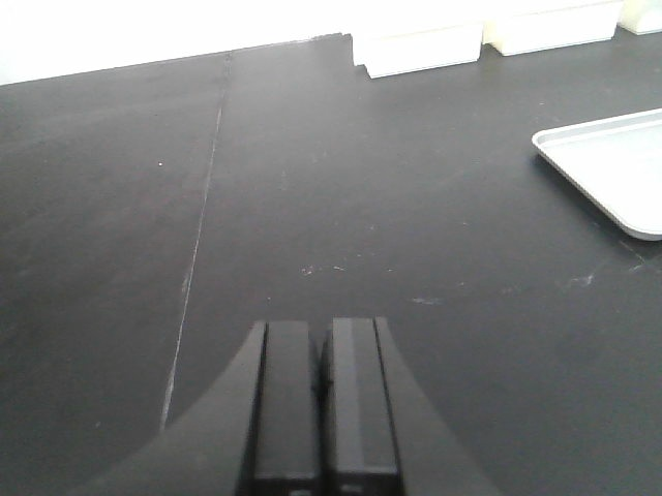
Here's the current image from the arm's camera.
how much behind pixel [593, 420] is pixel [113, 226]
Answer in inches. Tell me briefly. Just about 7 inches.
quick q: pixel [17, 450] farther from cam than pixel [591, 64]? True or false? false
What's the camera depth reading for pixel [237, 428] in inches? Tell me briefly. 3 inches from the camera.
quick check: pixel [46, 120] or pixel [657, 255] closer to cam? Answer in a sentence. Pixel [657, 255] is closest.
need distance pixel [657, 255] to pixel [113, 226]
Answer in inches. Answer in a sentence. My estimate is 15 inches.
Distance from pixel [46, 120] to pixel [591, 64] in inches? Tell me briefly. Roughly 24 inches.
